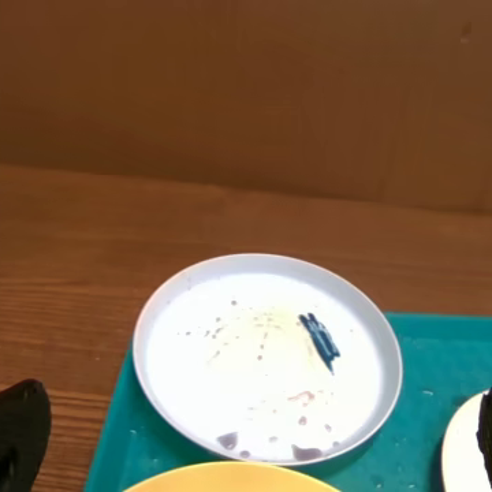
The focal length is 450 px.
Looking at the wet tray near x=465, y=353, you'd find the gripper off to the left in this shot.
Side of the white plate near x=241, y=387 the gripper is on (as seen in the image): right
